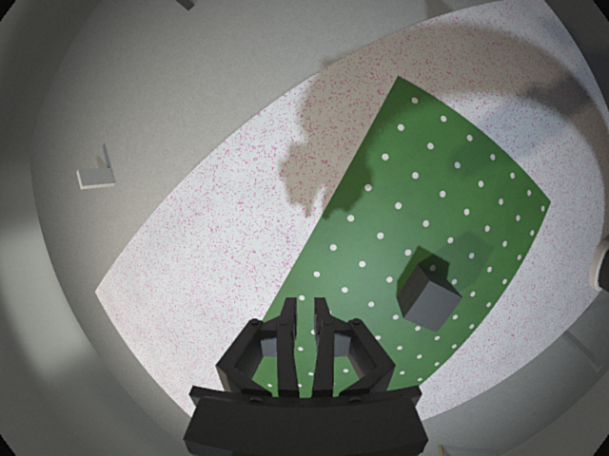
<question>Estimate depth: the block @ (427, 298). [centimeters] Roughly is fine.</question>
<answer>The depth is 19 cm.</answer>
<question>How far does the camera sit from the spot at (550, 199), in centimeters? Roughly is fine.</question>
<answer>About 17 cm from the camera.</answer>
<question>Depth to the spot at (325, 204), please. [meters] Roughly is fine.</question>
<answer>Somewhere near 0.24 m.</answer>
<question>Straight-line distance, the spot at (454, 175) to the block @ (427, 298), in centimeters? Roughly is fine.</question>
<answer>roughly 13 cm</answer>
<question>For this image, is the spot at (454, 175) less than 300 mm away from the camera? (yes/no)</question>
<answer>Yes</answer>
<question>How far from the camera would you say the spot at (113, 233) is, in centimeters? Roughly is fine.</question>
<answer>The depth is 148 cm.</answer>
